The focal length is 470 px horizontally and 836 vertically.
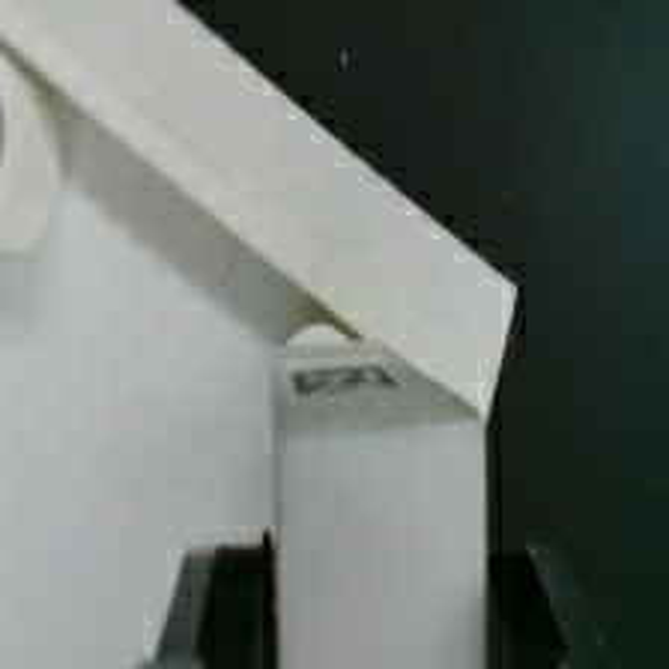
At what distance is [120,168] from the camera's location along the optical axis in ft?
0.535

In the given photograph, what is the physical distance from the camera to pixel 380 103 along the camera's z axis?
0.552ft

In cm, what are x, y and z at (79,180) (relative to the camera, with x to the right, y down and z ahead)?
(-8.9, -2.9, 16.2)

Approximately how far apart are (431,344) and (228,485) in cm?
7.6

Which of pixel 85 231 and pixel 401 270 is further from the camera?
pixel 85 231

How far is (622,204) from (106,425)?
0.188m

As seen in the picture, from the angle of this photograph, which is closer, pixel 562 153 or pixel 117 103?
pixel 117 103

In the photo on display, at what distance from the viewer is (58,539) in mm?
162

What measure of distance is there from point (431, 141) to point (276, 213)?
62 millimetres

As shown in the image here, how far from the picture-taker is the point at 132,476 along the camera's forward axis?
0.163m

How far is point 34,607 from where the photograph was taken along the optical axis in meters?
0.161

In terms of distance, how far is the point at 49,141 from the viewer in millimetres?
155

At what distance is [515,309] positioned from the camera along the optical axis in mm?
169

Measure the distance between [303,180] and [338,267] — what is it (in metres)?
0.018

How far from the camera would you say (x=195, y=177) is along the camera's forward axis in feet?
0.455

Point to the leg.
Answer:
(374, 494)

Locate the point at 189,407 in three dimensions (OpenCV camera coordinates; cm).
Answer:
(-5.2, 1.5, 16.4)

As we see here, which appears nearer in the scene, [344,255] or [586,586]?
[344,255]

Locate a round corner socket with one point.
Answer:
(318, 338)
